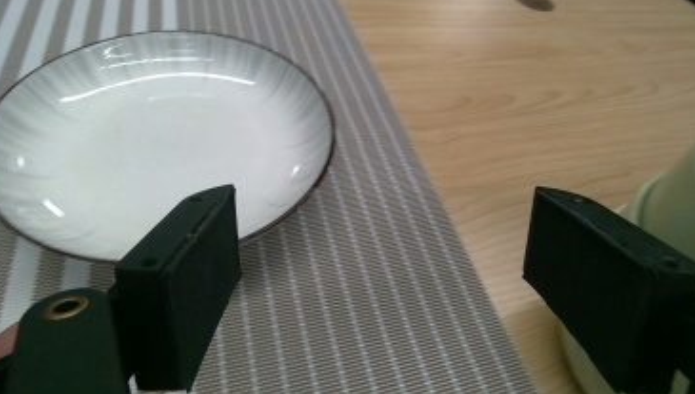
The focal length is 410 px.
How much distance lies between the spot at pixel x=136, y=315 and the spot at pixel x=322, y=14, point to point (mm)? Straight line: 368 mm.
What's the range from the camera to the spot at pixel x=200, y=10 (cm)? Somewhere near 35.3 cm.
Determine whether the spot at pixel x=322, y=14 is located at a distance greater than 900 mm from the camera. No.
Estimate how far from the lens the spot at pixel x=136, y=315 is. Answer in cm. Close to 6.3 cm.
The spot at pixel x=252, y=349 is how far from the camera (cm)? Looks like 18.8 cm.
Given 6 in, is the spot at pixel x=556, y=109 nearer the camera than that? No.
